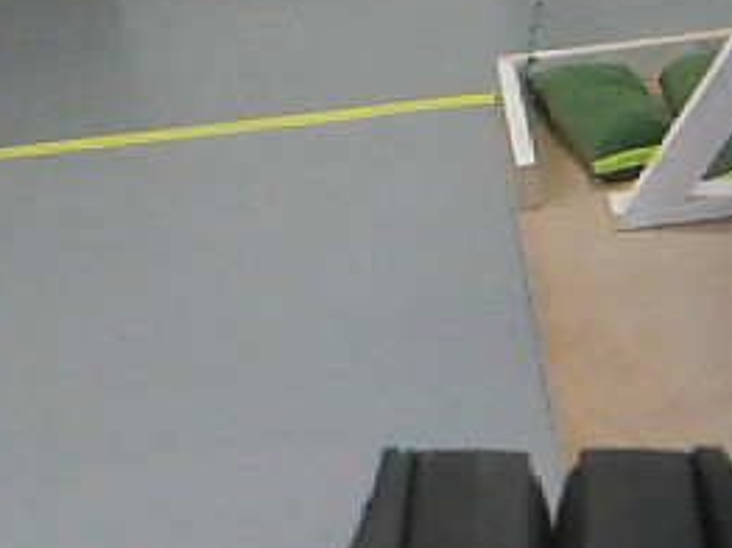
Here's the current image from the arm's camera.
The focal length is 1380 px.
- sensor-to-spot at pixel column 641, row 278 distance: 2.0 metres
- deeper object, the spot at pixel column 507, row 46 vs the spot at pixel column 247, row 174: The spot at pixel column 507, row 46
- the spot at pixel column 18, row 524 depth estimate: 1.8 metres
- the spot at pixel column 495, row 261 depth from viewpoint: 2.2 metres
- direct distance the spot at pixel column 406, row 205–the spot at pixel column 641, row 278: 0.5 metres
- distance from camera to the spot at pixel column 406, row 205: 2.4 metres
